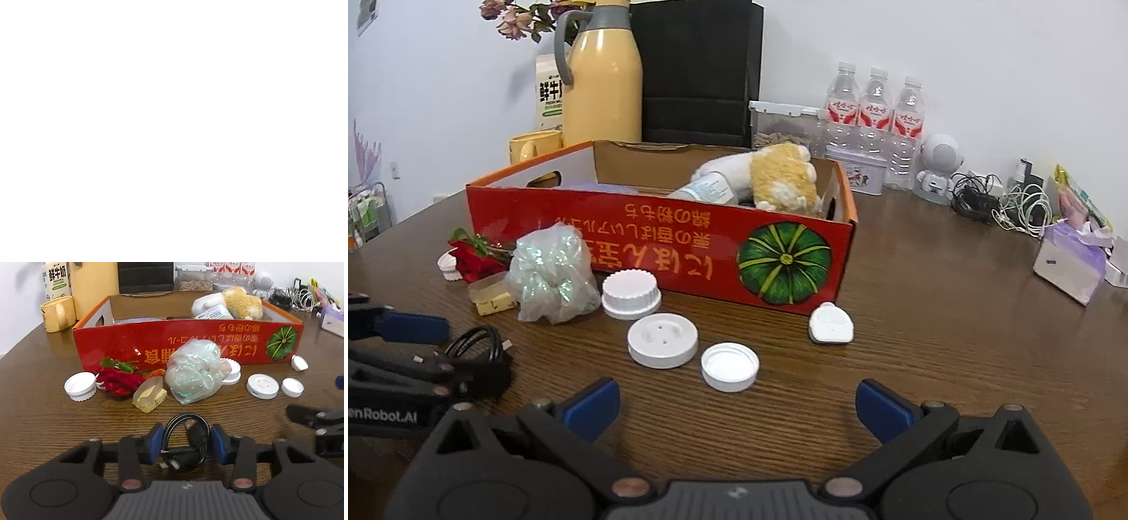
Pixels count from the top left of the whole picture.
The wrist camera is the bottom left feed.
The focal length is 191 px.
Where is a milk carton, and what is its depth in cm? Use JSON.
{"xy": [56, 276], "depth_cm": 41.0}
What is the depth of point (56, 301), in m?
0.41
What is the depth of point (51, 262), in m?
0.37
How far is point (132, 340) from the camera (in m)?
0.21
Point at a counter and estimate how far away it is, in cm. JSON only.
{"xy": [49, 415], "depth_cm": 17.6}
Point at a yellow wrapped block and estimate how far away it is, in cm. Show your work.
Pixel: (151, 398)
Edge pixels: (142, 383), (160, 404)
Size in the image = sqrt((160 - 142)^2 + (404 - 383)^2) = 28 px
Physical size ≈ 2.8 cm
Depth = focal length * physical size / size in the image = 191 * 2.8 / 28 = 19.1 cm
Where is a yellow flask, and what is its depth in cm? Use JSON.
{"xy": [94, 264], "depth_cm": 36.5}
